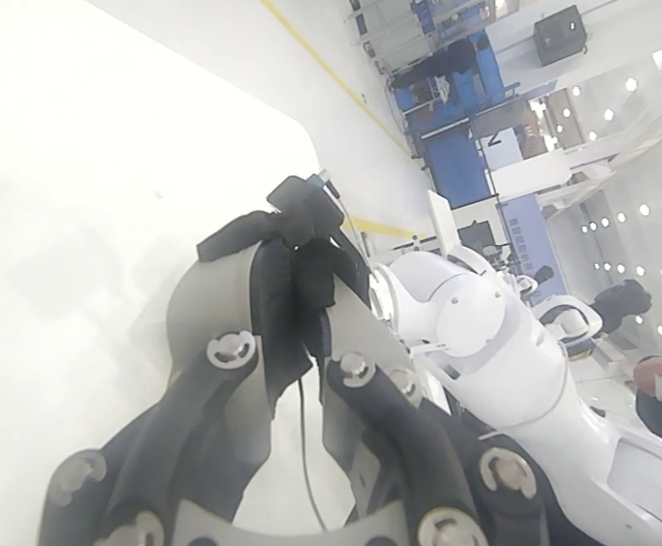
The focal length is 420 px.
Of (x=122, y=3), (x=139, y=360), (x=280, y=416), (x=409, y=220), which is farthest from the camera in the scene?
(x=409, y=220)

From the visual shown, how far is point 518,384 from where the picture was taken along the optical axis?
1.256 ft

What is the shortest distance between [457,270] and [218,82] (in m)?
0.405

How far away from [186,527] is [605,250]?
29.909 feet

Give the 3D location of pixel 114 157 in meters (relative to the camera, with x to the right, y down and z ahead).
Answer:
(-0.189, -0.101, 0.353)

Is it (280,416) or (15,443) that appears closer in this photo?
(15,443)

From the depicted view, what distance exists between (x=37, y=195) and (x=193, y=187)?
0.176m

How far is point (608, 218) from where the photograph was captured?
7.772m

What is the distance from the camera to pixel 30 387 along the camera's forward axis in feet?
0.809

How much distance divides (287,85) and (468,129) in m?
4.746

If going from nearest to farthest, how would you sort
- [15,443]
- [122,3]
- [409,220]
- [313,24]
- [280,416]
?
[15,443] < [280,416] < [122,3] < [313,24] < [409,220]

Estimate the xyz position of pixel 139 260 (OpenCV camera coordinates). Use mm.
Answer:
(-164, -11, 350)

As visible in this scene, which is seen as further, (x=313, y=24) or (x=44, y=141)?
(x=313, y=24)

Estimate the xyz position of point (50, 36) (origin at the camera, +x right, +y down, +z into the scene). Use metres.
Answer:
(-0.229, -0.192, 0.323)

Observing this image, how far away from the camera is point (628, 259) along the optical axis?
305.52 inches

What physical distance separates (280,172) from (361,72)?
4.814 meters

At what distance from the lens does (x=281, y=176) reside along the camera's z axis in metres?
0.654

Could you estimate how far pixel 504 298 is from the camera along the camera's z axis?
1.218 ft

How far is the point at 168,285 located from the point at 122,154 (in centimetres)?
12.4

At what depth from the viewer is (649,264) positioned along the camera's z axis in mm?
7697

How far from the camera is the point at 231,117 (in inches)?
21.97

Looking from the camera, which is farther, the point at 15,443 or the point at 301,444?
the point at 301,444

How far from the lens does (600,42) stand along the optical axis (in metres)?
6.353
